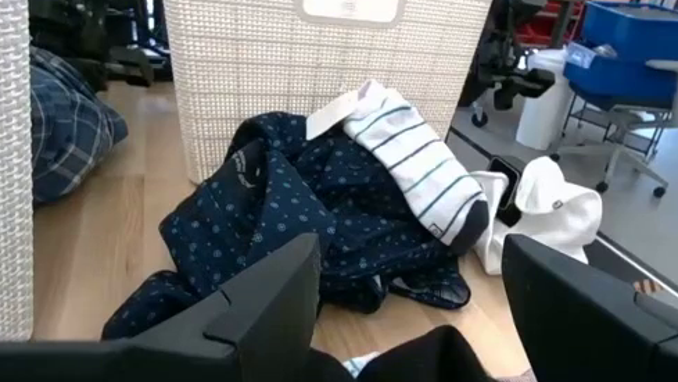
Between the spot at (641, 224) and the spot at (540, 193), the one lying at greater depth is the spot at (641, 224).
Ranking the spot at (372, 259) and the spot at (537, 371) by depth, the farther comes out as the spot at (372, 259).
When the spot at (110, 152) and the spot at (657, 181) are compared by distance to the camera, the closer is the spot at (110, 152).
The image puts the spot at (182, 267) at a depth of 311 mm.
The distance of the spot at (372, 259) from the spot at (540, 193) is about 193 mm.
